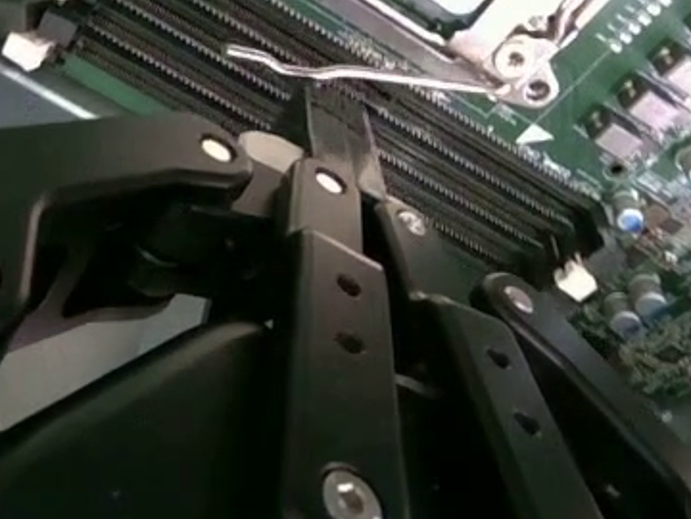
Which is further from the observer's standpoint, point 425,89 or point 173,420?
point 425,89

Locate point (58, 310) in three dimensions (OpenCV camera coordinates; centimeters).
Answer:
(-3.8, 0.7, 9.8)

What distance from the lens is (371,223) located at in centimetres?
12.9

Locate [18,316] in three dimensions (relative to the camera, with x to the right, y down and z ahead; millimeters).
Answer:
(-31, 6, 71)

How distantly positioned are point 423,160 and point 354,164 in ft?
0.19

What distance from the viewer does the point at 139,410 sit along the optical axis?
0.235 ft

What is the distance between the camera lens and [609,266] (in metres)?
0.20

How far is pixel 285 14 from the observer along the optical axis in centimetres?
16.8

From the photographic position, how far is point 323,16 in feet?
0.55

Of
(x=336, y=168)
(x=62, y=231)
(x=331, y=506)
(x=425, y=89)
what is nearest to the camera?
(x=331, y=506)

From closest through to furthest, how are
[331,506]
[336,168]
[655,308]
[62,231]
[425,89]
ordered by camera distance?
1. [331,506]
2. [62,231]
3. [336,168]
4. [425,89]
5. [655,308]

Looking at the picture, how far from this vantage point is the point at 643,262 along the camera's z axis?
21.9 centimetres

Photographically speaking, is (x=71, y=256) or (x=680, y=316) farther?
(x=680, y=316)

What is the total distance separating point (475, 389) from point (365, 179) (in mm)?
55

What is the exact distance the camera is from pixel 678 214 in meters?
0.21

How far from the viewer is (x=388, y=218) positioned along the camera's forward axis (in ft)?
0.42

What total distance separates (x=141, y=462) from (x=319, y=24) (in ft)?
0.41

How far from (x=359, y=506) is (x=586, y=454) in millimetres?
50

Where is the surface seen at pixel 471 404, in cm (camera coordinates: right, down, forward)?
(1.4, 1.6, 9.0)

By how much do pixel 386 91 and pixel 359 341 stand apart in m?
0.11

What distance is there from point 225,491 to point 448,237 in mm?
149

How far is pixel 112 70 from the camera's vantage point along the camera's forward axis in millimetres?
176

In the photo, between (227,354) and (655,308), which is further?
(655,308)
